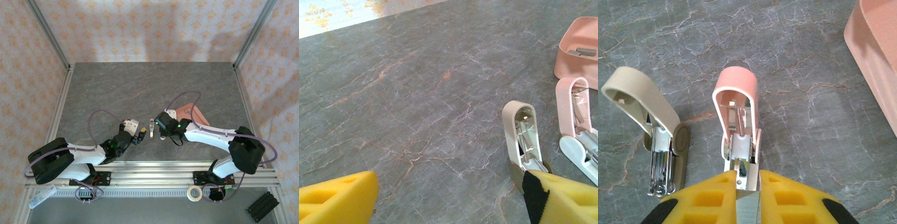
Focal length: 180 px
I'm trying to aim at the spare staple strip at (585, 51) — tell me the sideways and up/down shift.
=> 21.9cm to the right, 3.3cm up
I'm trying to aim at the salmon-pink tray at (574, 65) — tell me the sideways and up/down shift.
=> 16.1cm to the right, 2.4cm up
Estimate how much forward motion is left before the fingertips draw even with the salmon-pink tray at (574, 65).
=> around 17.0cm
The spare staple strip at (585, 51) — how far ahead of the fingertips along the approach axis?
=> around 24.0cm
